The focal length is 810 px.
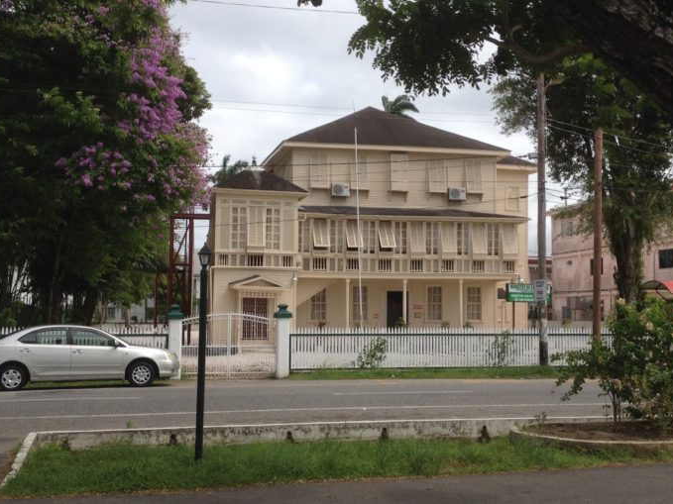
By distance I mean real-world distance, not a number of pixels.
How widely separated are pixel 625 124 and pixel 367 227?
12.6 m

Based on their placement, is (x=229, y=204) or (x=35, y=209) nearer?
(x=35, y=209)

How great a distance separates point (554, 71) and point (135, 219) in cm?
1756

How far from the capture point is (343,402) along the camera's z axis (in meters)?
15.1

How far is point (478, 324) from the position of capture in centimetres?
3924

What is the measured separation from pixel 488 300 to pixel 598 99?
48.3 feet

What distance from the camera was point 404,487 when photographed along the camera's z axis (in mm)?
7561

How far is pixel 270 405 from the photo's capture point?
14653mm

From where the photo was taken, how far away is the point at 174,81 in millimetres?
23842

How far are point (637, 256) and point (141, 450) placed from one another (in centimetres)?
2808

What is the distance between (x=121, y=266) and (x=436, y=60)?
28.1 meters

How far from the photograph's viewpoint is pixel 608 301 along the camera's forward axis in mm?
58949

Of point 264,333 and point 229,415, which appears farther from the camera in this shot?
point 264,333

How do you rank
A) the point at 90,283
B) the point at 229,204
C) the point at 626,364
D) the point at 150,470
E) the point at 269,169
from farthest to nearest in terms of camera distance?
the point at 269,169 > the point at 229,204 > the point at 90,283 > the point at 626,364 > the point at 150,470

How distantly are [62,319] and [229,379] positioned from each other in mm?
9296

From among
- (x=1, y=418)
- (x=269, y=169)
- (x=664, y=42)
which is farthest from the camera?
(x=269, y=169)

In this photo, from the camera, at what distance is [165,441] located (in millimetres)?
9556

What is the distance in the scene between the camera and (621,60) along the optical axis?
10.8ft

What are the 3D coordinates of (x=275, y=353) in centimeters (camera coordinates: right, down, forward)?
(-171, 285, 2253)

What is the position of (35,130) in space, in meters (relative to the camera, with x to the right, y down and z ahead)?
(-8.24, -3.34, 22.19)

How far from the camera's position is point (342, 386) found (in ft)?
61.5

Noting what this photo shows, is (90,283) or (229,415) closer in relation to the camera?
(229,415)

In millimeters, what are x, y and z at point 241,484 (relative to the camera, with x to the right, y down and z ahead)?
(-892, 2185, 7581)
